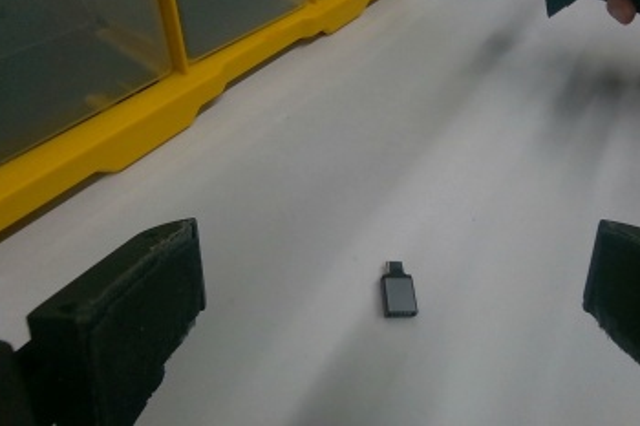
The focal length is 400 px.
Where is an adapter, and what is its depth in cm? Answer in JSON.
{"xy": [399, 293], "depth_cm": 18.0}
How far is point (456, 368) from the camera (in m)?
0.169
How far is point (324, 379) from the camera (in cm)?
15.8
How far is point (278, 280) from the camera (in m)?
0.182
